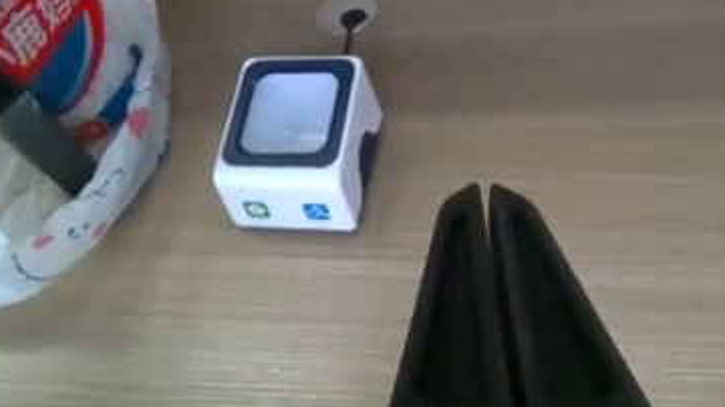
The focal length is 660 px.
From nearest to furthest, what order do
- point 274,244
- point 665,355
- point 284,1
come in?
point 665,355 → point 274,244 → point 284,1

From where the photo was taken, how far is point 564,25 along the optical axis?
21.22 inches

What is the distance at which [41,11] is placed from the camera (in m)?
0.497

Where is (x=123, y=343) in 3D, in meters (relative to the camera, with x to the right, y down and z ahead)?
(-0.158, 0.094, 0.449)

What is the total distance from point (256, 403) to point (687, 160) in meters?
0.331

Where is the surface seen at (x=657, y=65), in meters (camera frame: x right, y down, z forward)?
(0.229, -0.107, 0.493)

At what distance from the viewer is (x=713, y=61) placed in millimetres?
484

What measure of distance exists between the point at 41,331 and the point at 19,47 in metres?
0.198

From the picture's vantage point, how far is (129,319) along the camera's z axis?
1.505 feet

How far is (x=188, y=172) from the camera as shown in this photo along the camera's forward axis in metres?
0.529

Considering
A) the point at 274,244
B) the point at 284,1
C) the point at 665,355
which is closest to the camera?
the point at 665,355

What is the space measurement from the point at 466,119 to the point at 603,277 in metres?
0.165

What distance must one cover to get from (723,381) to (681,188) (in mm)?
136

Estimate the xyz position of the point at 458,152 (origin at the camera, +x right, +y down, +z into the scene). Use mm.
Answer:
(72, -38, 484)

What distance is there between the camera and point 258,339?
1.408 ft

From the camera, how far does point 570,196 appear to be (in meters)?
0.441

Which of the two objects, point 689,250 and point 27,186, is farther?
point 27,186

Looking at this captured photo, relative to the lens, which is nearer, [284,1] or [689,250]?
[689,250]

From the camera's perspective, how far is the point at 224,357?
0.427 metres

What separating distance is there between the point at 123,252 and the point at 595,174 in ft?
1.127

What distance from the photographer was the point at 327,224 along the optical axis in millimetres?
458

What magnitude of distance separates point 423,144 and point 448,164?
28mm
